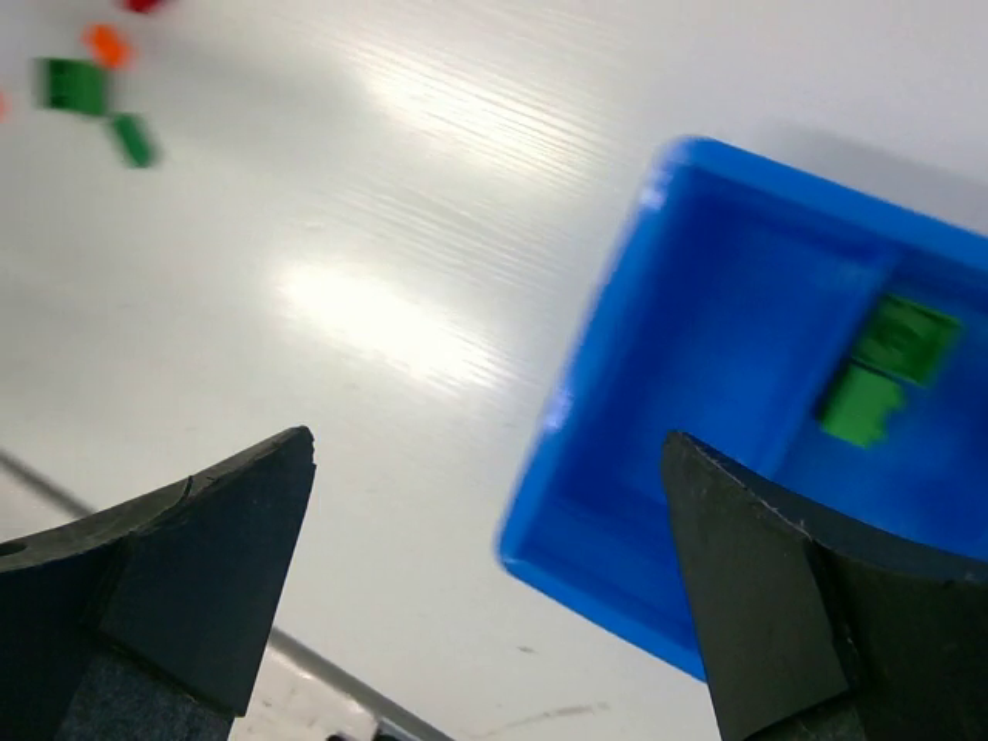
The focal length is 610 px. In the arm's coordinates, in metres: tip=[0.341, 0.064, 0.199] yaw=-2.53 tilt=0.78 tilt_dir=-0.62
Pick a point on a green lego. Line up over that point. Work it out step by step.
Green lego: at (862, 400)
Spot straight below the gripper: (575, 375)
Offset right in the image ≈ 0.116 m
Offset up in the image ≈ -0.013 m
Image right, in the arm's axes = (cos(yaw), sin(yaw)) = (cos(-2.53), sin(-2.53)) = (-0.819, -0.574)
Image up, in the arm's axes = (-sin(yaw), cos(yaw)) = (0.574, -0.819)
Move = offset right × image right + offset up × image up = 0.116 × (-0.819, -0.574) + (-0.013) × (0.574, -0.819) = (-0.102, -0.056) m
Target = tip + move = (0.341, 0.064) + (-0.102, -0.056) = (0.239, 0.008) m
Distance to move = √((-0.102)² + (-0.056)²) = 0.116 m
Lined up before the move (within 0.02 m)? 0.116 ≥ 0.02, so no
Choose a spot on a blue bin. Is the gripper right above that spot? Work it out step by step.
Blue bin: at (752, 270)
Spot straight below the gripper: (575, 375)
Offset right in the image ≈ 0.070 m
Offset up in the image ≈ 0.042 m
Image right, in the arm's axes = (cos(yaw), sin(yaw)) = (cos(-2.53), sin(-2.53)) = (-0.819, -0.574)
Image up, in the arm's axes = (-sin(yaw), cos(yaw)) = (0.574, -0.819)
Move = offset right × image right + offset up × image up = 0.070 × (-0.819, -0.574) + 0.042 × (0.574, -0.819) = (-0.033, -0.075) m
Target = tip + move = (0.341, 0.064) + (-0.033, -0.075) = (0.308, -0.011) m
Distance to move = √((-0.033)² + (-0.075)²) = 0.082 m
Lined up (within 0.02 m)? 0.082 ≥ 0.02, so no
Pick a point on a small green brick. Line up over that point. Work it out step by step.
Small green brick: at (128, 127)
Spot straight below the gripper: (575, 375)
Offset right in the image ≈ -0.314 m
Offset up in the image ≈ 0.137 m
Image right, in the arm's axes = (cos(yaw), sin(yaw)) = (cos(-2.53), sin(-2.53)) = (-0.819, -0.574)
Image up, in the arm's axes = (-sin(yaw), cos(yaw)) = (0.574, -0.819)
Move = offset right × image right + offset up × image up = -0.314 × (-0.819, -0.574) + 0.137 × (0.574, -0.819) = (0.336, 0.068) m
Target = tip + move = (0.341, 0.064) + (0.336, 0.068) = (0.677, 0.132) m
Distance to move = √(0.336² + 0.068²) = 0.343 m
Lined up before the move (within 0.02 m)? 0.343 ≥ 0.02, so no
